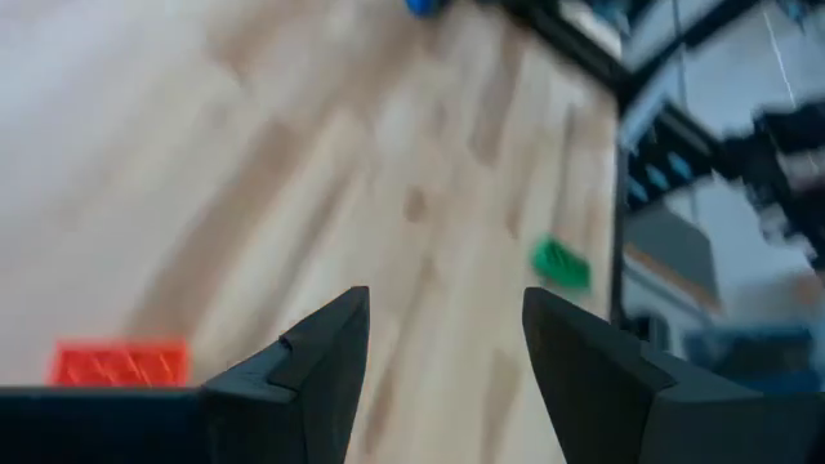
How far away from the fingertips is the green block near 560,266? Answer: 13.5 in
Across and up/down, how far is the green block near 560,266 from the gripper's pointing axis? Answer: 5.4 in right and 4.7 in down
